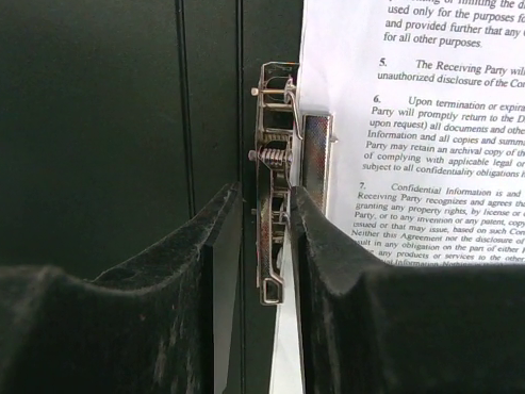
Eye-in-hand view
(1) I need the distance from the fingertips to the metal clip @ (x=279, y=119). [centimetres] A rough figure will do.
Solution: about 3 cm
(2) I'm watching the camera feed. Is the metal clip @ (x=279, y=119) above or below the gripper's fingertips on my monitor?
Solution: above
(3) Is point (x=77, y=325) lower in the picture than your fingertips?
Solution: yes
